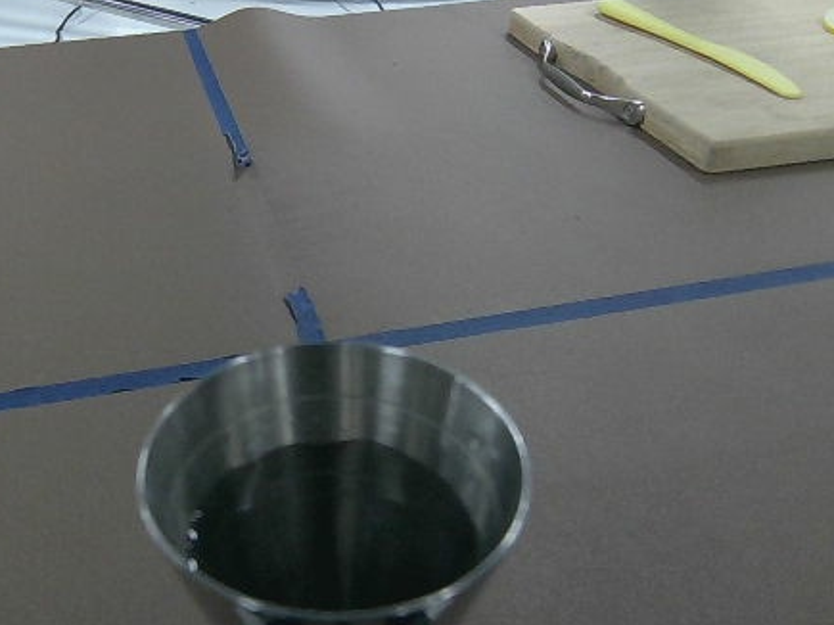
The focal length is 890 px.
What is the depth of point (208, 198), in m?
0.427
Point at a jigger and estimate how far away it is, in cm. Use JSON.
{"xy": [332, 499], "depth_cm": 17.0}
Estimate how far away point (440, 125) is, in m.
0.490
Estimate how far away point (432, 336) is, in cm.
32.8
